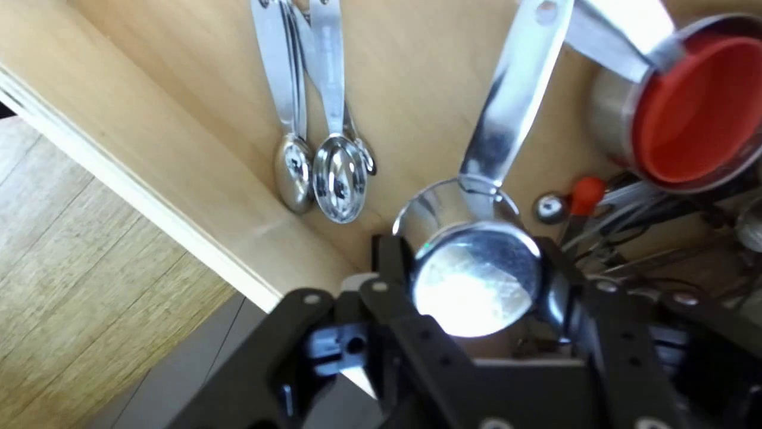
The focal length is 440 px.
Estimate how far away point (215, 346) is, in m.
0.89
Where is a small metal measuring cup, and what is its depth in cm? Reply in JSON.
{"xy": [474, 282], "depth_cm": 15.2}
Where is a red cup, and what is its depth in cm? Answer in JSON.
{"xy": [699, 106], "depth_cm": 24.0}
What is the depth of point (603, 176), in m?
0.27
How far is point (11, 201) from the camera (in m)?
1.11
